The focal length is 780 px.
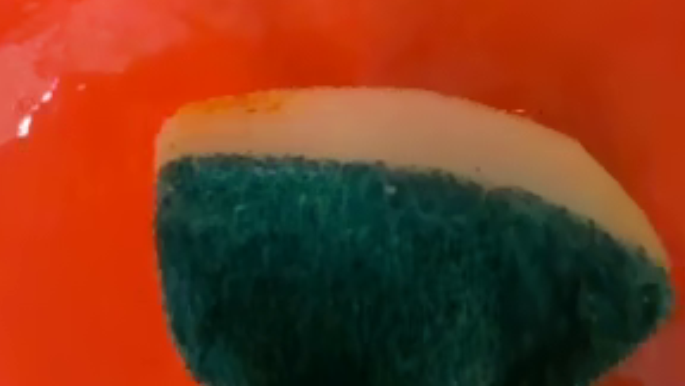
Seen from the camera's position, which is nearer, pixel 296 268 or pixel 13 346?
pixel 296 268

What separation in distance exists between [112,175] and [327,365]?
0.074 metres

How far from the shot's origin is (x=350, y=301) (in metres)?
0.075

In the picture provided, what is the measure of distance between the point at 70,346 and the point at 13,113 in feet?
0.136

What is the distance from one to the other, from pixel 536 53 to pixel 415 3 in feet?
0.092

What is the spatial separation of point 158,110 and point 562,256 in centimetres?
8.2

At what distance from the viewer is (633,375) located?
0.565 ft

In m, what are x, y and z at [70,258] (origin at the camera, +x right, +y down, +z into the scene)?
(-0.047, 0.011, 0.135)

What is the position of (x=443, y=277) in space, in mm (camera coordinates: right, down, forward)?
(10, 8, 76)

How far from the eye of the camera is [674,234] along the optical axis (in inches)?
6.73

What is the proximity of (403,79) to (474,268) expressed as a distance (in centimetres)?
7.7

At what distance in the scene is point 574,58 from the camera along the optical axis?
159 mm

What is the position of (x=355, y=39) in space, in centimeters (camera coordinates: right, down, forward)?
(0.2, -2.9, 14.5)

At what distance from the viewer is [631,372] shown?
172mm

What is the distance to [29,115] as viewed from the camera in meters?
0.130

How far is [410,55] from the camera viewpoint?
14.8 cm

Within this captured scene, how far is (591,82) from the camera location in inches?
6.32

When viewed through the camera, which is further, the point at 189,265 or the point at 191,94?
the point at 191,94

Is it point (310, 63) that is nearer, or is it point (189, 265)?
point (189, 265)

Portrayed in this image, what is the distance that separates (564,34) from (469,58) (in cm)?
2.2

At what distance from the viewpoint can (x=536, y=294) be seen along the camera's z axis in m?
0.079
